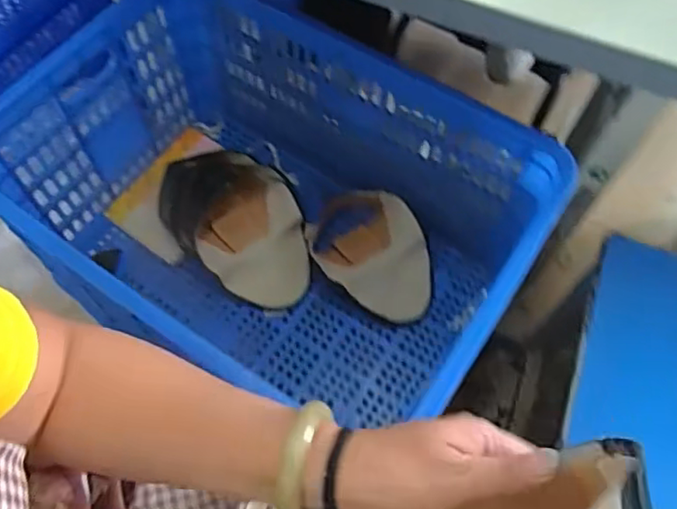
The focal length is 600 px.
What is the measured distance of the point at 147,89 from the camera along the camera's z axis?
879mm

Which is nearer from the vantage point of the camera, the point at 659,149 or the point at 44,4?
the point at 44,4

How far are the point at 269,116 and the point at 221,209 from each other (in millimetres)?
179

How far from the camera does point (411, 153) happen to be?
808 mm

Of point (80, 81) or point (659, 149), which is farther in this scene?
point (659, 149)

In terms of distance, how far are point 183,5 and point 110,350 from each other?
60.9 centimetres

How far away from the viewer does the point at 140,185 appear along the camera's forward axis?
96.3cm

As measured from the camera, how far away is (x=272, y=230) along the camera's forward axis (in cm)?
90.0

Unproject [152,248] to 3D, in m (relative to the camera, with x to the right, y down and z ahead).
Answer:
(-0.283, -0.010, 0.908)

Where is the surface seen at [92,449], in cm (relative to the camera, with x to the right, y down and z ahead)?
(-14.9, 11.8, 36.3)

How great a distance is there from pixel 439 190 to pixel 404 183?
2.17 inches

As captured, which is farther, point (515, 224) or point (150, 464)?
point (515, 224)

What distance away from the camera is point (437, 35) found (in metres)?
1.247

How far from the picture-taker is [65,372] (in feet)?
1.221

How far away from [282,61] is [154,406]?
616 mm

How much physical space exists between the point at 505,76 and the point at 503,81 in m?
0.011

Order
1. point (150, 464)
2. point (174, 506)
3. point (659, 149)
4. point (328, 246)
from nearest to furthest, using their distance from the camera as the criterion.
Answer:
1. point (150, 464)
2. point (174, 506)
3. point (328, 246)
4. point (659, 149)

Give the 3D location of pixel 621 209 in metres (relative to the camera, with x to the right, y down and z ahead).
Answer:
(0.596, -0.095, 1.292)

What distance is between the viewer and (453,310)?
0.897 metres

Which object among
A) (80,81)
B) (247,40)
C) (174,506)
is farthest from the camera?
(247,40)

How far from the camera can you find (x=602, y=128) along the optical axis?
0.751 m

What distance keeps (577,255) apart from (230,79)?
0.798 m

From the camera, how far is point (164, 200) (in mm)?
889
